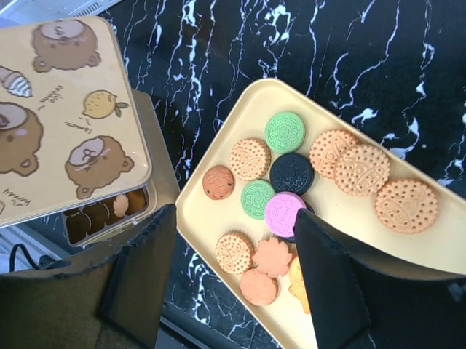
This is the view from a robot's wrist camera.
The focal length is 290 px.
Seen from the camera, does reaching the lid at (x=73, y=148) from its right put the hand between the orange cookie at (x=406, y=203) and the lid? yes
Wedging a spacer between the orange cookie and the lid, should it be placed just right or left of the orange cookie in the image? left
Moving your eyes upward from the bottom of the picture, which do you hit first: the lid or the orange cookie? the orange cookie
